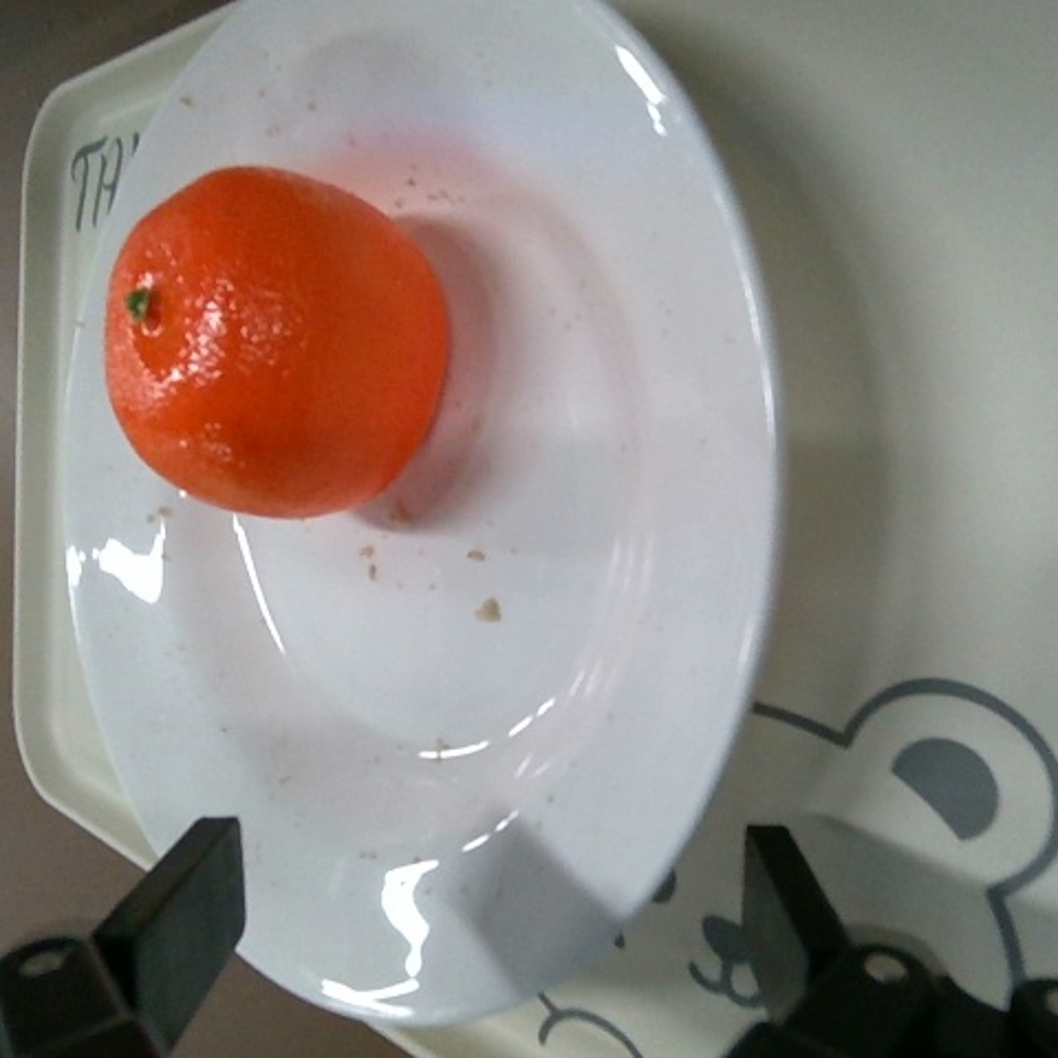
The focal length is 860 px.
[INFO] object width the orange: 7.0 centimeters
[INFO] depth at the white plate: 17.6 centimeters
